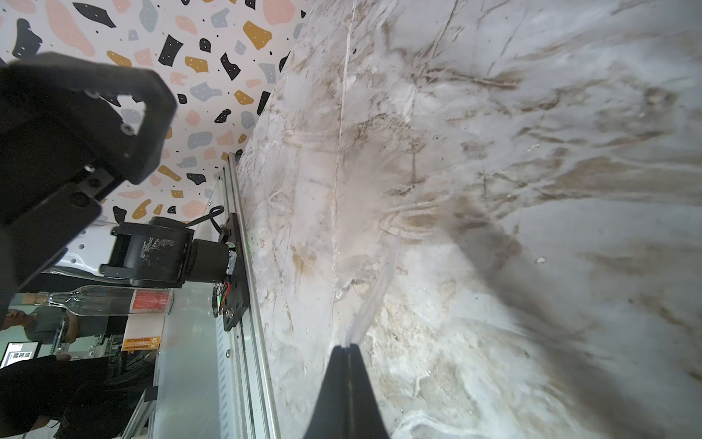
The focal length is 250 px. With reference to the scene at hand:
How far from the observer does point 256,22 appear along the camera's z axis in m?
0.495

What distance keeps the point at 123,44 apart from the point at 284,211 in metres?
0.440

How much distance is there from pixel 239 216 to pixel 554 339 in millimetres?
464

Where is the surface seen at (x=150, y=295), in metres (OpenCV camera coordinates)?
(-0.586, 0.217, 0.734)

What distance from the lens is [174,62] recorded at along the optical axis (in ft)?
1.593

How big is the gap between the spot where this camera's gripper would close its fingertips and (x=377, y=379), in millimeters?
101

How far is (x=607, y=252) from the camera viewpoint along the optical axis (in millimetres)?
107

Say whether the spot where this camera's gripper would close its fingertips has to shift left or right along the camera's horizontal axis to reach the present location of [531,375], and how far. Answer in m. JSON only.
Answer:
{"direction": "right", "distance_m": 0.087}

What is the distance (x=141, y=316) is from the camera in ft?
2.357

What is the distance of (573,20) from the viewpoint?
5.38 inches

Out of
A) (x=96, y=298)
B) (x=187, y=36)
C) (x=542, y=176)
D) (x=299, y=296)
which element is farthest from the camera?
(x=96, y=298)

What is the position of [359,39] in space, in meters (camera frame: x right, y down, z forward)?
(0.016, -0.202, 0.297)

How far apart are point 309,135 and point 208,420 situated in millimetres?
410

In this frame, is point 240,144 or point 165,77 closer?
point 165,77

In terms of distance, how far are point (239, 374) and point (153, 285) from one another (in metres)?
0.161

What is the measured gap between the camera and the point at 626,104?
114mm

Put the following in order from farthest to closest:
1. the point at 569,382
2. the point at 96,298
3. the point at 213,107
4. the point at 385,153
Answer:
the point at 96,298 → the point at 213,107 → the point at 385,153 → the point at 569,382

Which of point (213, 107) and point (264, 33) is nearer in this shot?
point (264, 33)

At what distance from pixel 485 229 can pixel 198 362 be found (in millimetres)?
515

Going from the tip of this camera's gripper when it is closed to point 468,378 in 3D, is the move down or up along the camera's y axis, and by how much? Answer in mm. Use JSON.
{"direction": "down", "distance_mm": 31}

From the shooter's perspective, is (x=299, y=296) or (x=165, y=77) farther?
(x=165, y=77)

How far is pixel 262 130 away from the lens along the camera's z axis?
1.582 ft

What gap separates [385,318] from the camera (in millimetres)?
181

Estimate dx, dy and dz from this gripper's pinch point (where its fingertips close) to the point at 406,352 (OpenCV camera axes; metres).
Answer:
(0.040, 0.033, 0.068)

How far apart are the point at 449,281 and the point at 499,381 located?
5.2 cm

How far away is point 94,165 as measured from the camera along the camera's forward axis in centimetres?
14.9

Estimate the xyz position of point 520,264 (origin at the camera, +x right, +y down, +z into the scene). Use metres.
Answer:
(0.092, 0.023, 0.129)
